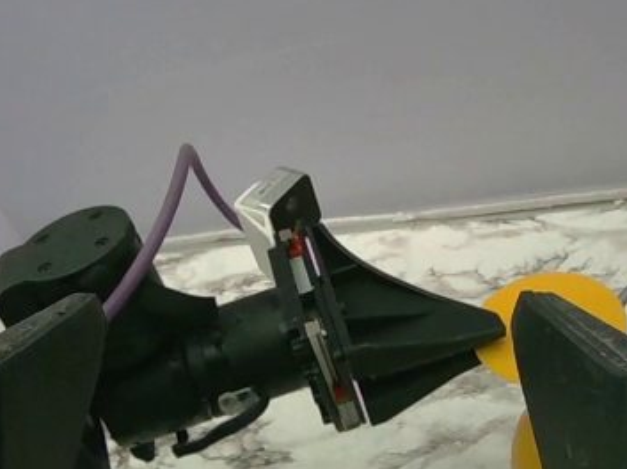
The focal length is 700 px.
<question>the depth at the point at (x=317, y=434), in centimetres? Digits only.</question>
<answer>65.6</answer>
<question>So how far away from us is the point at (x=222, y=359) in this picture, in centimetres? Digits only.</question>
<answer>34.8</answer>
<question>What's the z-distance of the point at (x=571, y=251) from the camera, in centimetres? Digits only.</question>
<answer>72.4</answer>
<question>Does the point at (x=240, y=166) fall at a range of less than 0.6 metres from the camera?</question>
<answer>no</answer>
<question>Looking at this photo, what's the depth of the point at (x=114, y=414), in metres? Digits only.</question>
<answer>0.350</answer>
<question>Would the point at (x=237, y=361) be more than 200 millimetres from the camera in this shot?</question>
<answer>yes</answer>
